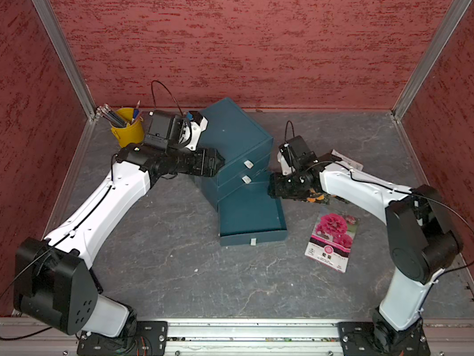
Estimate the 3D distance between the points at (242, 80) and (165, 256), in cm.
64.3
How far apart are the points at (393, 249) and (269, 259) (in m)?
0.42
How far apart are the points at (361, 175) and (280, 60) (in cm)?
59.8
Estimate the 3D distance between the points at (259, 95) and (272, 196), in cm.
48.3
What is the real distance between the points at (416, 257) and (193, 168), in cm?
45.4
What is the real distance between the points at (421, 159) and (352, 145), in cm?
24.7
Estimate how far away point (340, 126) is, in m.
1.20
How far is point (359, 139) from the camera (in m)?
1.15
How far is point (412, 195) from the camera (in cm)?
52.8
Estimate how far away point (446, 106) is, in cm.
101.3
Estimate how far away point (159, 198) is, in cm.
99.4
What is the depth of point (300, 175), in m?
0.72
